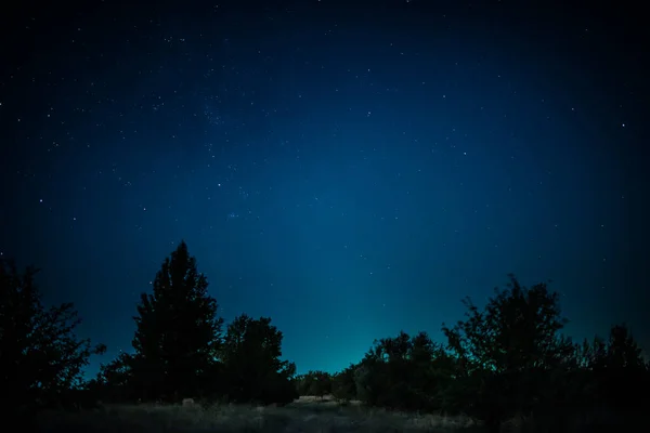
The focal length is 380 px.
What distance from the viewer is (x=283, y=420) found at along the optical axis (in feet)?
45.9

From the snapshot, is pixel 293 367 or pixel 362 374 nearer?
pixel 362 374

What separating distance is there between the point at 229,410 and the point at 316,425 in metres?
3.41

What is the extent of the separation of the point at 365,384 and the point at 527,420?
54.0 feet

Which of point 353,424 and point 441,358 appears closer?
point 353,424

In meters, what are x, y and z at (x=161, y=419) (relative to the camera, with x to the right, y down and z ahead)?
(-4.74, 5.90, 10.90)

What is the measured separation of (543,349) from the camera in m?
12.2

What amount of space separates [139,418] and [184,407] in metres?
4.40

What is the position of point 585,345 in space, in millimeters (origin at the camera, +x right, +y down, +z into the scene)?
(9840, 4889, 14172)

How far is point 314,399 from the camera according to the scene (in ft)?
119

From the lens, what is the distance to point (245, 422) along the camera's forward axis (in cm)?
1188

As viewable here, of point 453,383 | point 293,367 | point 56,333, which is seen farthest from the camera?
point 293,367

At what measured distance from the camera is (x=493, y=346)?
12414mm

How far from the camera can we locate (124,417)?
36.4 ft

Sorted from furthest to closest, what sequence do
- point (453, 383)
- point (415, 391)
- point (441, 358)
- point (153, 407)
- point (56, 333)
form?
point (415, 391)
point (441, 358)
point (153, 407)
point (453, 383)
point (56, 333)

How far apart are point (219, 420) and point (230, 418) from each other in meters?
0.76

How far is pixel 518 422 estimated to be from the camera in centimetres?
1101

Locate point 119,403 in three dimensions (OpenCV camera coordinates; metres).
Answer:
(-9.65, 8.78, 17.64)

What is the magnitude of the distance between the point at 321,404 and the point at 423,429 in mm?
17343

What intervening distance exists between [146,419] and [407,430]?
8.15 meters

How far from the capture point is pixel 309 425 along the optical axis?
13.7 metres

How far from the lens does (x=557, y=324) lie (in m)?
12.6

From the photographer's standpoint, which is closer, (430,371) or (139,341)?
(430,371)
